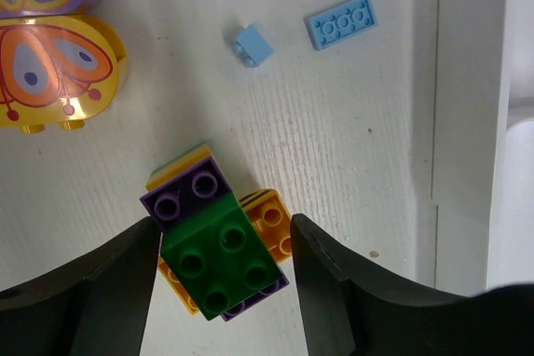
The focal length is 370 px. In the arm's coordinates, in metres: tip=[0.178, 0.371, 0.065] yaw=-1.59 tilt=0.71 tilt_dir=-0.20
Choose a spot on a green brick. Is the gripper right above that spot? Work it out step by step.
Green brick: pixel (222, 267)
Spot straight below the gripper: (224, 223)
Error right in the image: about -0.004 m
Error up in the image: about -0.007 m
Image right, in the arm's axes = (cos(yaw), sin(yaw)) = (cos(-1.59), sin(-1.59)) = (-0.019, -1.000)
Image up, in the arm's axes = (-sin(yaw), cos(yaw)) = (1.000, -0.019)
Move = error right * image right + error up * image up = -0.004 * (-0.019, -1.000) + (-0.007) * (1.000, -0.019) = (-0.007, 0.004) m
Goal = tip + move = (0.178, 0.371) + (-0.007, 0.004) = (0.171, 0.375) m
Distance to move = sqrt((-0.007)^2 + 0.004^2) = 0.008 m
Lined up (within 0.02 m)? 0.008 < 0.02, so yes
